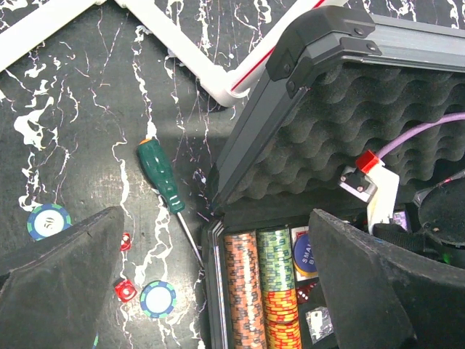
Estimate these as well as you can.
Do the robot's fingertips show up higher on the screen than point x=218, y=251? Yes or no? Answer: yes
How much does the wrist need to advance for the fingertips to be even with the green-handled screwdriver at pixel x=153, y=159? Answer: approx. 153 mm
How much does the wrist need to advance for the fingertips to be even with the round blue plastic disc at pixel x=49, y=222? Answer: approx. 87 mm
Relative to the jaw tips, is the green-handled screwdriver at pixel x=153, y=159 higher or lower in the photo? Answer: higher
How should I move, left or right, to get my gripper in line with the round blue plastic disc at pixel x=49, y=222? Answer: left
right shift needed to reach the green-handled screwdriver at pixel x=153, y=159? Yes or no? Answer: no
